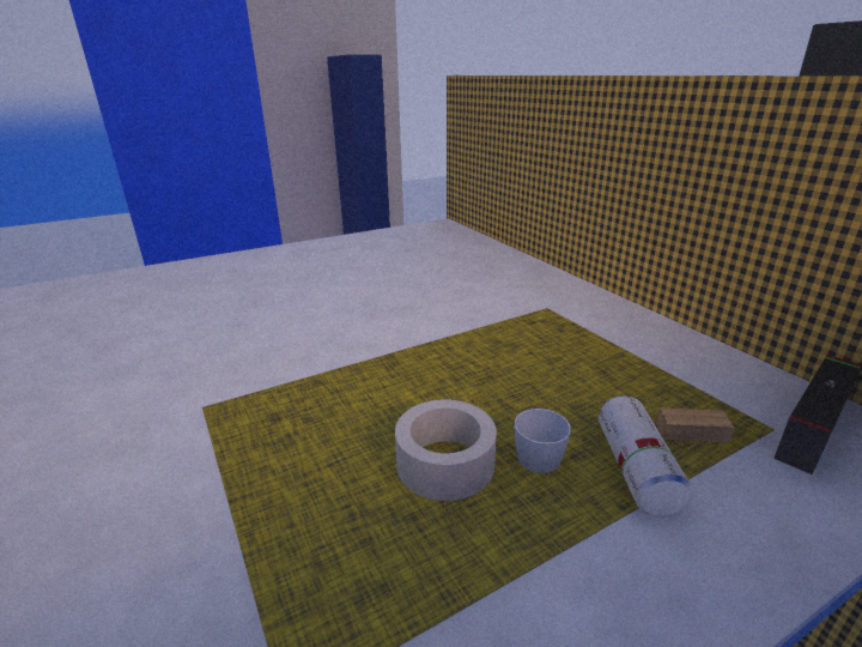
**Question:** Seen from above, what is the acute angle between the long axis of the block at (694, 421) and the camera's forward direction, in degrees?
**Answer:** 84 degrees

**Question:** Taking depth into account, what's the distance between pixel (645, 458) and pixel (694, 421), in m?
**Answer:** 0.14 meters

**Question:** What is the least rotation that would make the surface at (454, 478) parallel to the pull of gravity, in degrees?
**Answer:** 0 degrees

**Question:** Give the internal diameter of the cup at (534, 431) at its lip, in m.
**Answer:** 0.06 meters

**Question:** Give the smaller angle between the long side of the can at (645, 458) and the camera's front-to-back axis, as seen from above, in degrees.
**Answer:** 1 degree

